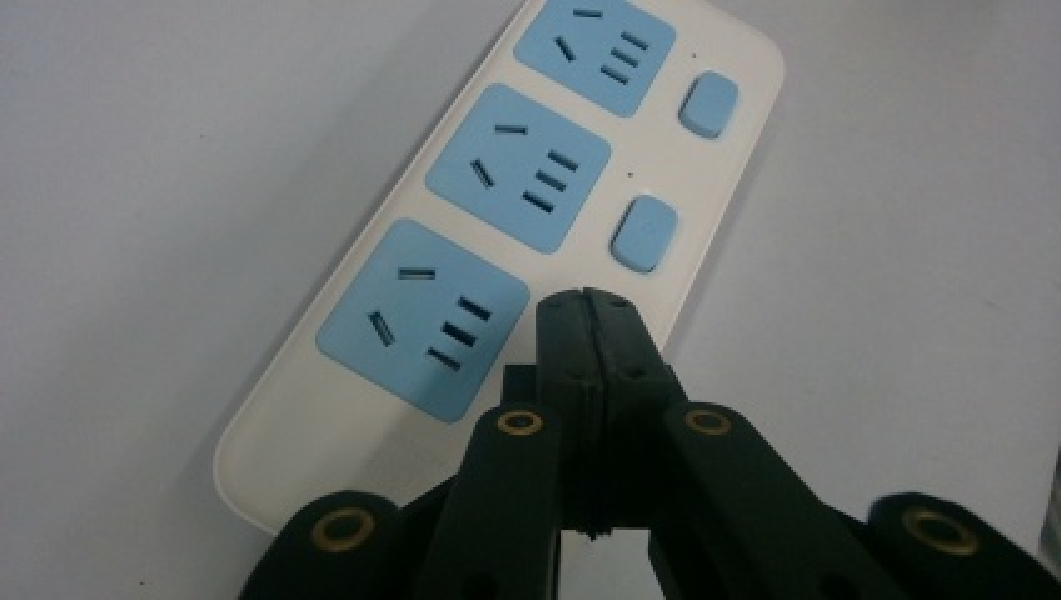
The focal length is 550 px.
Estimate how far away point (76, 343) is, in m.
0.13
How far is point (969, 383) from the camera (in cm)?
16.4
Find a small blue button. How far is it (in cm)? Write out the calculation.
Location: (639, 243)
Opposite edges: (621, 222), (668, 246)
Apparent size = √((668 - 621)² + (246 - 222)²) = 53 px
True size ≈ 1.2 cm
Distance from the camera = focal length × true size / apparent size = 550 × 1.2 / 53 = 12.5 cm
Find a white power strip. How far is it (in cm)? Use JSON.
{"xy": [561, 193], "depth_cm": 13.0}
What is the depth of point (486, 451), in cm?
6.5
